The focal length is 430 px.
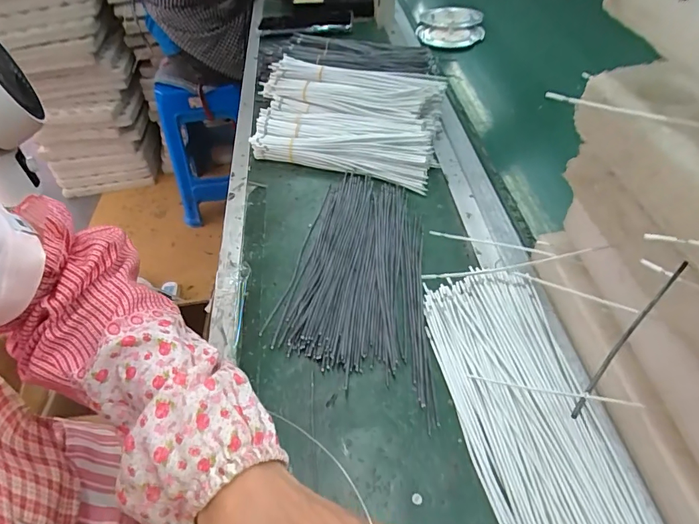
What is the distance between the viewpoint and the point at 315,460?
28.9 centimetres

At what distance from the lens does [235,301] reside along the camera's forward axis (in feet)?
1.201

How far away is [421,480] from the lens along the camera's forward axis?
272 mm

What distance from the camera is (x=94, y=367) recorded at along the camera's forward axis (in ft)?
0.810

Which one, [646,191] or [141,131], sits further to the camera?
[141,131]

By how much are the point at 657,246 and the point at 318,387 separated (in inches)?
8.78

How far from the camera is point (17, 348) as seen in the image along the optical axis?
0.267 meters

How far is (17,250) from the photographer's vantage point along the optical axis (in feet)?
0.769

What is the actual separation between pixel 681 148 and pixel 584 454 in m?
0.182

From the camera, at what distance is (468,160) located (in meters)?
0.489

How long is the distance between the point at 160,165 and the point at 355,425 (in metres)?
1.861

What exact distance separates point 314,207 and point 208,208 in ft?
4.450

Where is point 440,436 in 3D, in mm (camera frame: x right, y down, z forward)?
(60, 116, 290)

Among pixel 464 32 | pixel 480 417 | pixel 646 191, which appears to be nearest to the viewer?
pixel 646 191

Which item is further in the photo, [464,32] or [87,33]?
[87,33]

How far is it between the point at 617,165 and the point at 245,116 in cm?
49.6

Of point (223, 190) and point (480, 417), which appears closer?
point (480, 417)

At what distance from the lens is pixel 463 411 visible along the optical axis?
0.977ft

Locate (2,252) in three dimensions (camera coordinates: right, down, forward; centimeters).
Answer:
(-19.3, -0.5, 22.9)

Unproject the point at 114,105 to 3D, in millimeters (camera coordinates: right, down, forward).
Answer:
(-898, -596, 1597)

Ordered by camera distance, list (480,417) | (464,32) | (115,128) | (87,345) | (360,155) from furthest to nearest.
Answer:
(115,128), (464,32), (360,155), (480,417), (87,345)

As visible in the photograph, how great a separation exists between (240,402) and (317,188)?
28.1 centimetres

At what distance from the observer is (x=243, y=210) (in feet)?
1.468
